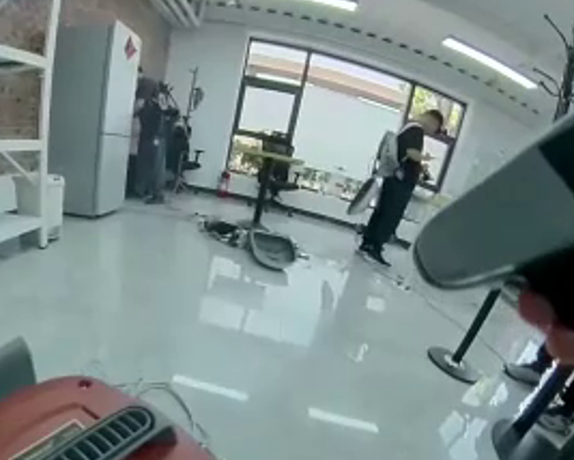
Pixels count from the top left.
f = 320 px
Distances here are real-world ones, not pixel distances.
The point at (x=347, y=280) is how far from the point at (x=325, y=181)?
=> 2.98 meters
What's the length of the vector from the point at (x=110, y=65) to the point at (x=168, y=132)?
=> 1.44 meters
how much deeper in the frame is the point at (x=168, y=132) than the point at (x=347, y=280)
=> 1.18 meters
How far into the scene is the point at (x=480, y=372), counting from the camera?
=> 1.46 meters
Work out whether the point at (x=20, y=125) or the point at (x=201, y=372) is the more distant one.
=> the point at (x=20, y=125)
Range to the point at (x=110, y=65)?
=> 1.95 meters
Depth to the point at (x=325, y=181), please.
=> 5.00 meters
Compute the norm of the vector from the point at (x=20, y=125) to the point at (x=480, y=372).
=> 2.98 meters
